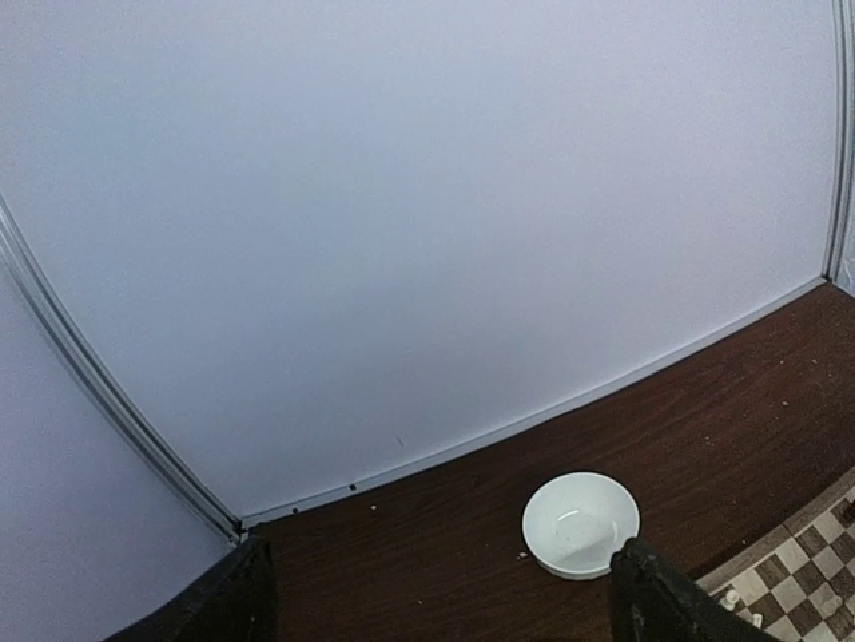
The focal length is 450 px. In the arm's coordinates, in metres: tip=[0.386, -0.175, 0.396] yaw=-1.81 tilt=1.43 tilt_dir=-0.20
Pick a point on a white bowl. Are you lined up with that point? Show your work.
White bowl: at (580, 518)
Where the gripper would land if lowered straight down: below the image
Offset right in the image ~ 0.061 m
Offset up in the image ~ 0.222 m
Image right, in the arm's axes = (cos(yaw), sin(yaw)) = (cos(-1.81), sin(-1.81)) = (-0.237, -0.972)
Image up, in the arm's axes = (-sin(yaw), cos(yaw)) = (0.972, -0.237)
Move = offset right * image right + offset up * image up = 0.061 * (-0.237, -0.972) + 0.222 * (0.972, -0.237) = (0.201, -0.112) m
Target = tip + move = (0.386, -0.175) + (0.201, -0.112) = (0.587, -0.287) m
Distance to move = sqrt(0.201**2 + (-0.112)**2) = 0.230 m
Lined up (within 0.02 m)? 0.230 >= 0.02, so no
